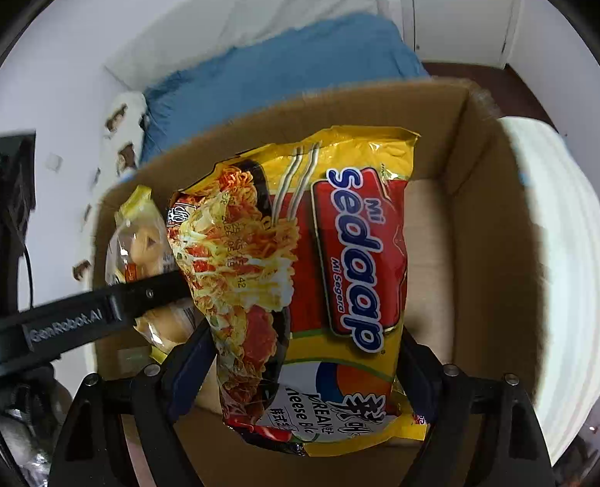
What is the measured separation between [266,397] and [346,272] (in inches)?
2.30

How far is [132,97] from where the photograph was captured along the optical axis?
99.8cm

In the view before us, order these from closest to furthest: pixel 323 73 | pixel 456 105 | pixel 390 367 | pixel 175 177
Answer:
pixel 390 367, pixel 456 105, pixel 175 177, pixel 323 73

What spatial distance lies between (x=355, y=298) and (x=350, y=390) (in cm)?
3.5

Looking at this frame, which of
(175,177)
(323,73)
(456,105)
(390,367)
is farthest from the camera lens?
(323,73)

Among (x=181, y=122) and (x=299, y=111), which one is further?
(x=181, y=122)

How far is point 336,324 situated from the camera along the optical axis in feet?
0.233

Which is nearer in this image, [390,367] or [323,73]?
[390,367]

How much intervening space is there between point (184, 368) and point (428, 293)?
17.8cm

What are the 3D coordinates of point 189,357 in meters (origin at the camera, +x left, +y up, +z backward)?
(0.041, -0.042, -0.072)

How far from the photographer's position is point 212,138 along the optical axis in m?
0.153

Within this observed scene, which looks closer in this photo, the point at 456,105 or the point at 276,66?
the point at 456,105

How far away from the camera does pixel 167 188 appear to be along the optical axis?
20.7 cm

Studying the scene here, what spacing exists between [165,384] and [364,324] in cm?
7.0

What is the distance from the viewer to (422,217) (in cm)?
18.1

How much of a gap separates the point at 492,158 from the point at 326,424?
0.156m

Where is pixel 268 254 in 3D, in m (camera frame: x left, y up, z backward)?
(0.010, -0.004, -0.077)

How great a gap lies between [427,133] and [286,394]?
18.1cm

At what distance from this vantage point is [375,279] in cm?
6.9

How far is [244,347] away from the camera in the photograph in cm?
7.8

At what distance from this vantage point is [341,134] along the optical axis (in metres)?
0.078

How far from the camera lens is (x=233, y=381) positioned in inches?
3.19

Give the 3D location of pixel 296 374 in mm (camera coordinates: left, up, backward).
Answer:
(1, -46, -73)
